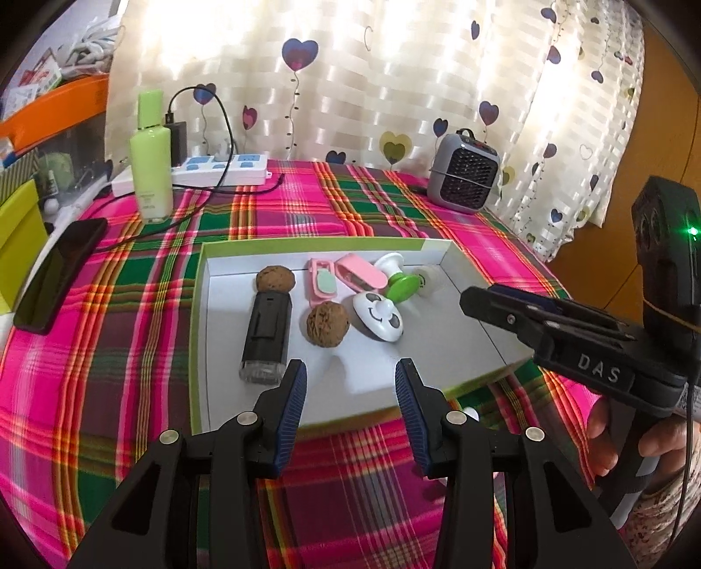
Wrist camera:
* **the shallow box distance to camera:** 15.8 cm
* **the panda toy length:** 4.4 cm
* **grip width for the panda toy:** 2.6 cm
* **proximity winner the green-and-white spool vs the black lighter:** The black lighter
